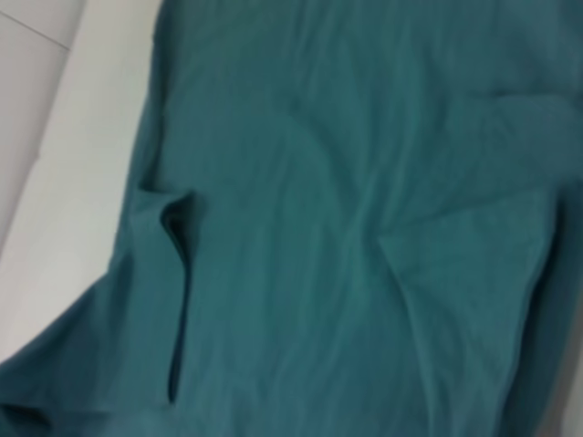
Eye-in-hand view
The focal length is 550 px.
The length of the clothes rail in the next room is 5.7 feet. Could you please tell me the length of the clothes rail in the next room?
It is 5.7 feet.
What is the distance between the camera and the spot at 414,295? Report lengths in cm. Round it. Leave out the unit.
26
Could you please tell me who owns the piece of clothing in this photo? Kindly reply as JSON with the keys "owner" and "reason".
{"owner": null, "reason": "I'm sorry, but the photo doesn't show who owns it."}
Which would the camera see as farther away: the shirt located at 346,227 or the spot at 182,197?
spot at 182,197
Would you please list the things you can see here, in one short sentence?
I can see a teal garment, a white surface beneath it, and a pale area with a thin line in the top left corner.
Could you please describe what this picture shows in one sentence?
This is a slightly blurry close-up of a teal garment with some folds, spread out over a white surface.
